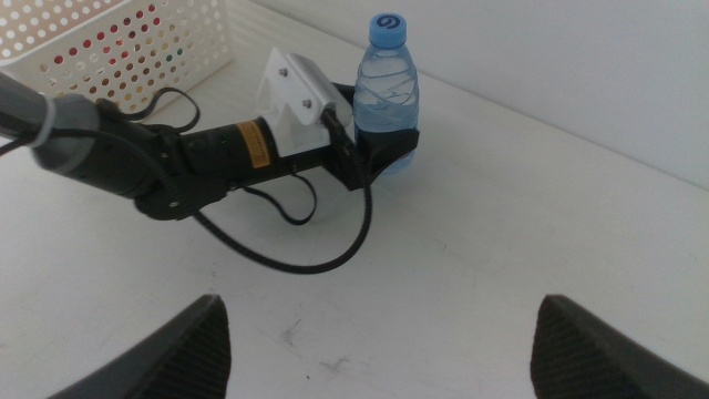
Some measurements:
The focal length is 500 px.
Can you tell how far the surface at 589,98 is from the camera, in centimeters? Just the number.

54.4

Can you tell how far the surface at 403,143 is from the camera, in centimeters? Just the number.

46.3

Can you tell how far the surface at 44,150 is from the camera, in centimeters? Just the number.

32.2

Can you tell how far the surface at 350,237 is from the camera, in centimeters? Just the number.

49.6

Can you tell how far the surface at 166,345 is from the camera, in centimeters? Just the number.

9.0

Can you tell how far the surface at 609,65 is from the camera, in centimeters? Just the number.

50.6

